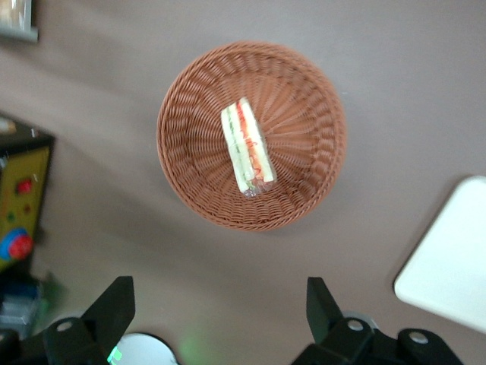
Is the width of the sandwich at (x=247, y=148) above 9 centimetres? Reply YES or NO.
NO
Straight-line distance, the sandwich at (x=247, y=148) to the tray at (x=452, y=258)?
0.440 metres
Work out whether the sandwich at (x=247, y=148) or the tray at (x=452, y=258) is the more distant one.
the tray
